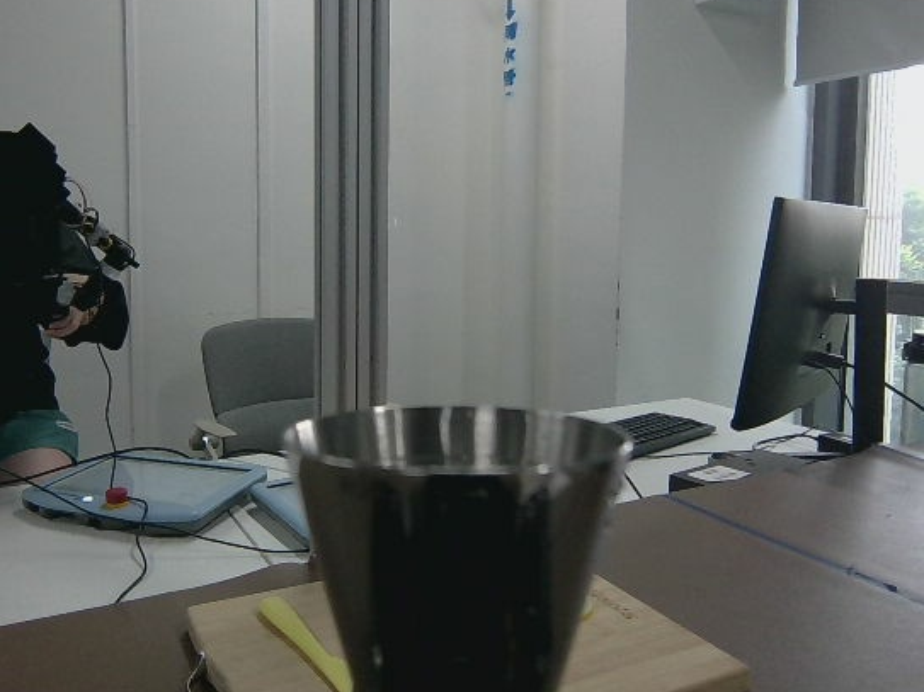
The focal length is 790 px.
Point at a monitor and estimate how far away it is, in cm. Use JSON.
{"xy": [793, 359], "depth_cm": 115.7}
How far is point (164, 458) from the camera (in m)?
1.279
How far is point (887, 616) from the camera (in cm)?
63.3
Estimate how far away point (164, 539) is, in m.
1.037
